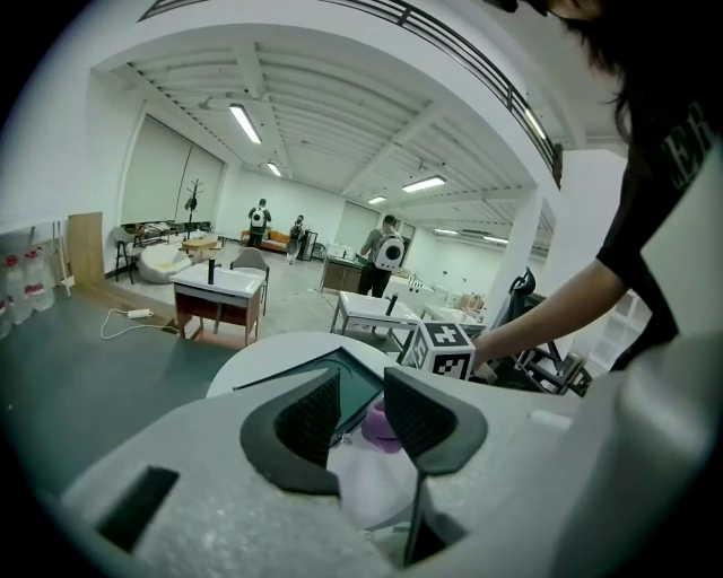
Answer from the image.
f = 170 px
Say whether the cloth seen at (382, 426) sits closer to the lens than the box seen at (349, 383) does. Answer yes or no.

yes

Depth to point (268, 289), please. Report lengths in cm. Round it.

279cm

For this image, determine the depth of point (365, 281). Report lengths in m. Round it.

2.30m

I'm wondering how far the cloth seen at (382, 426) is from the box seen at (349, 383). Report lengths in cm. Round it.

10cm

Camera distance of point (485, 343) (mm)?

225mm

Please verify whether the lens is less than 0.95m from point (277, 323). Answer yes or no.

no

